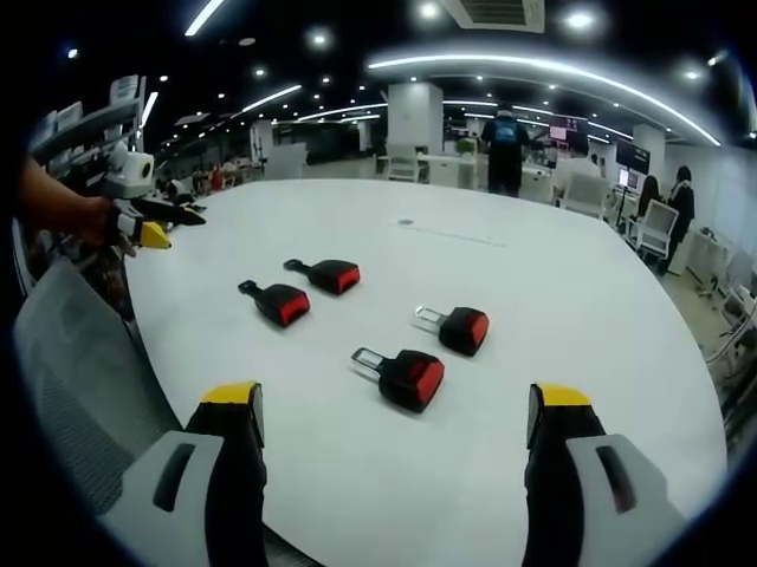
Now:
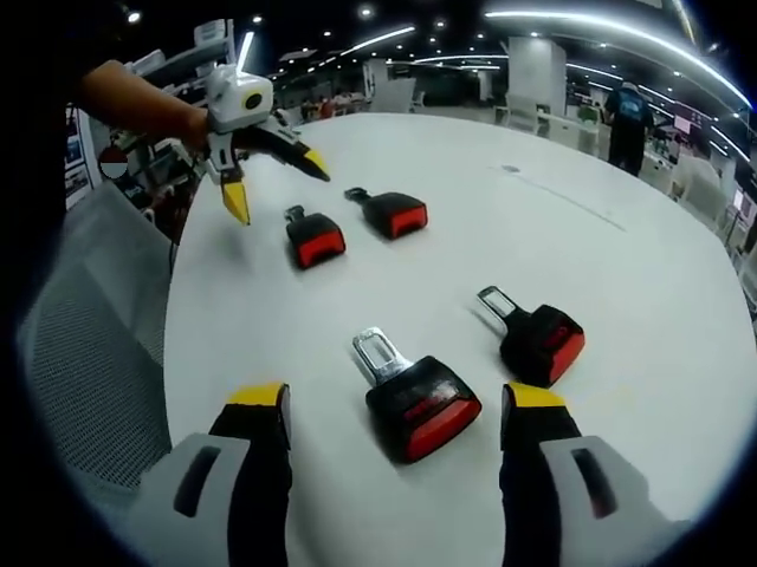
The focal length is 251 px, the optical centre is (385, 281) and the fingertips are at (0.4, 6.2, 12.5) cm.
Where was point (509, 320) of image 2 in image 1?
[438, 322]
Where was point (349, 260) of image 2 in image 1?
[314, 315]
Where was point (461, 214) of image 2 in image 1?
[380, 267]
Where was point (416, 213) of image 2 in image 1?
[353, 272]
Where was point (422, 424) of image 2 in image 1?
[419, 379]
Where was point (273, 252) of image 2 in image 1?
[250, 320]
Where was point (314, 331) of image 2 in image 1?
[317, 363]
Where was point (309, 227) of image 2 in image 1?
[279, 294]
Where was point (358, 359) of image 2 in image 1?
[358, 369]
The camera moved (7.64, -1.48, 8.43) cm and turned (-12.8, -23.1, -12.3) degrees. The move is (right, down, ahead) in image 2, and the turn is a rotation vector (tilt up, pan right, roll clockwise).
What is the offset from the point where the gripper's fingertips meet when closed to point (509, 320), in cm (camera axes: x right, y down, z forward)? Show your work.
Same point in image 1: (438, 322)
Lens distortion: too large to triangulate
Depth by eye ≈ 15.6 cm
Right of the camera ≈ 8.5 cm
Down from the camera ≈ 2.7 cm
From the fingertips = (right, down, depth) − fingertips = (8.5, 2.7, 15.6) − (0.4, 6.2, 12.5) = (8.1, -3.5, 3.1) cm
Between the fingers? no
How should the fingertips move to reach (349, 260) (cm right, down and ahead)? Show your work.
Same point in image 1: (314, 315)
Lens distortion: small
Corrected for the turn = (314, 315) rotated by (12.8, 23.1, 12.3) degrees = (417, 254)
Disparity in x = 417 − 349 = 68 px
Pixels from centre = 417 − 385 = 32 px
Depth = (focal length × move right − pixels from centre × move ahead) / disparity = (251 × 7.64 − 32 × 8.43) / 68 = (1917.64 − 269.76) / 68 = 1647.88 / 68 = 24.2 cm
Right of the camera = (x − centre x) × depth / focal length = (349 − 385) × 24.2 / 251 = -3.5 cm
Down from the camera = (y − centre y) × depth / focal length = (260 − 281) × 24.2 / 251 = -2.0 cm
From the fingertips = (right, down, depth) − fingertips = (-3.5, -2.0, 24.2) − (0.4, 6.2, 12.5) = (-3.9, -8.2, 11.7) cm
Between the fingers? no
